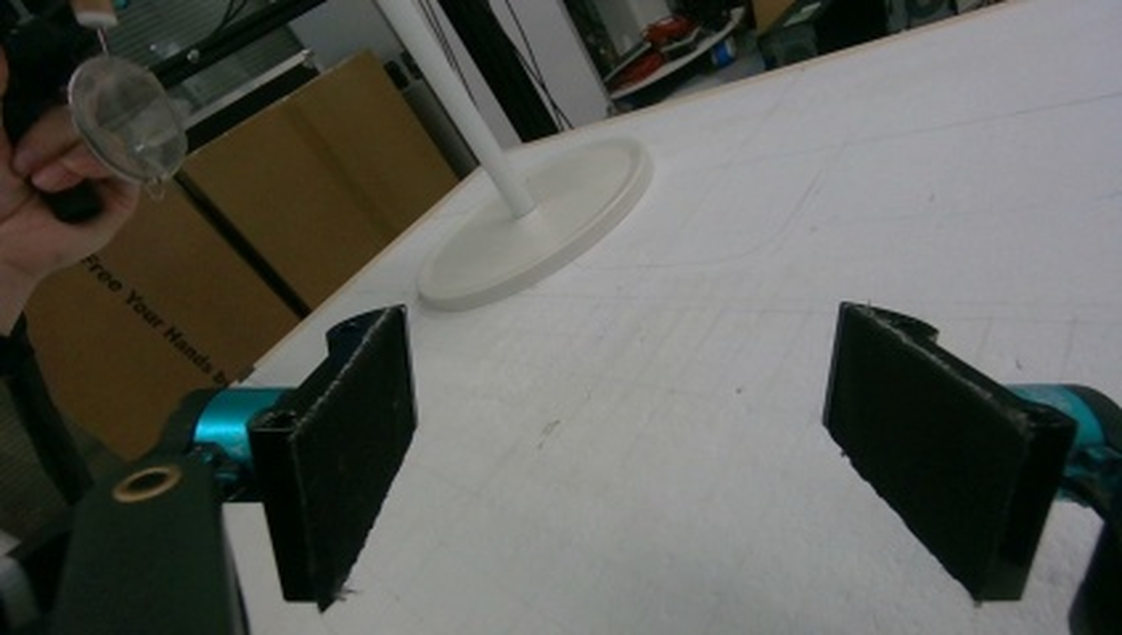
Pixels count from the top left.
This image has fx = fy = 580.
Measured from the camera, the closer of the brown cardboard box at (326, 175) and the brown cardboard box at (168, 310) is the brown cardboard box at (168, 310).
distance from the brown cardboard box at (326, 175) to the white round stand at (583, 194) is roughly 68.2 inches
